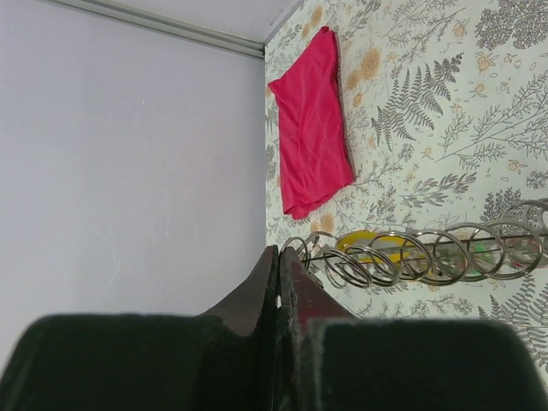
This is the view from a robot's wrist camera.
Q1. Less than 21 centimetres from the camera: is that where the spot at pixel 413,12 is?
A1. no

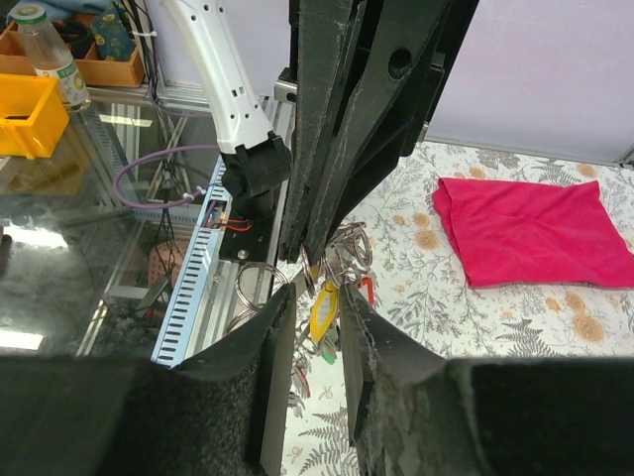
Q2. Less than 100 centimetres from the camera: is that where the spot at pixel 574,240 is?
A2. yes

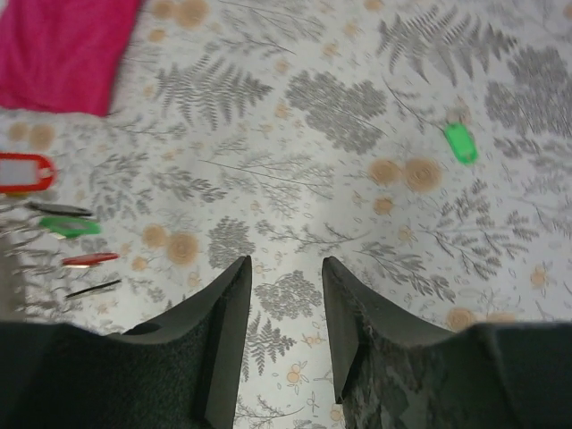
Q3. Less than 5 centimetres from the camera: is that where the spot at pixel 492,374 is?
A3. yes

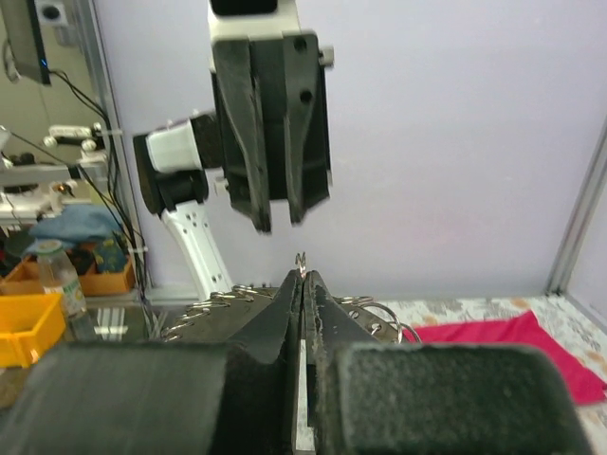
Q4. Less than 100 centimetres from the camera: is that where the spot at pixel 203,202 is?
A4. yes

